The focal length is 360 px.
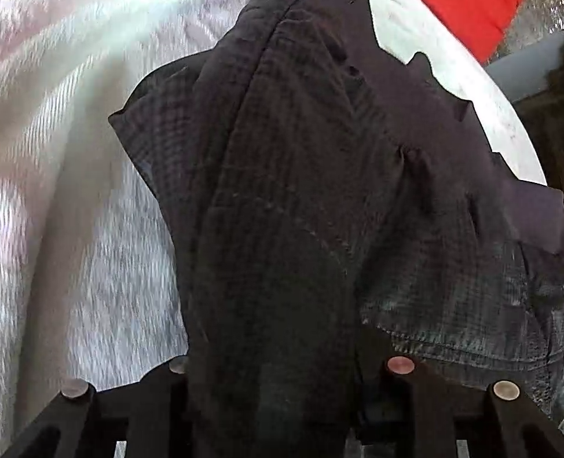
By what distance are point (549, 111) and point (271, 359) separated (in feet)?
4.072

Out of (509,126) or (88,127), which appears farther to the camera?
(509,126)

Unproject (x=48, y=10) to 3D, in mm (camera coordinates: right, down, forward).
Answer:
(-115, -104, 120)

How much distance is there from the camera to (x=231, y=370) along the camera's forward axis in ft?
0.235

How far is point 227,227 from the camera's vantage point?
82mm

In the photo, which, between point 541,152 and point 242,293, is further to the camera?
point 541,152

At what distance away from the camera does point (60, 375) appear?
95 mm

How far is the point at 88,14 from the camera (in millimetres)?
132

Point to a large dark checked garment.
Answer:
(306,168)

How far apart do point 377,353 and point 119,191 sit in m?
0.106

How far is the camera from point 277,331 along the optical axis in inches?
3.04

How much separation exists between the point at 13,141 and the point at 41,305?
0.060m

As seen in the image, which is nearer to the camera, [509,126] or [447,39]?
[447,39]

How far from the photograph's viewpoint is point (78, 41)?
0.125 meters

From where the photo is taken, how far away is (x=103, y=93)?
0.422 ft

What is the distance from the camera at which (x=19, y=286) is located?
9.4 centimetres

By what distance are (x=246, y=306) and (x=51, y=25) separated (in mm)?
155

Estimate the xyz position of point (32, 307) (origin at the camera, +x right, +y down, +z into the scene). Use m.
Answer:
(-0.084, 0.028, 0.097)
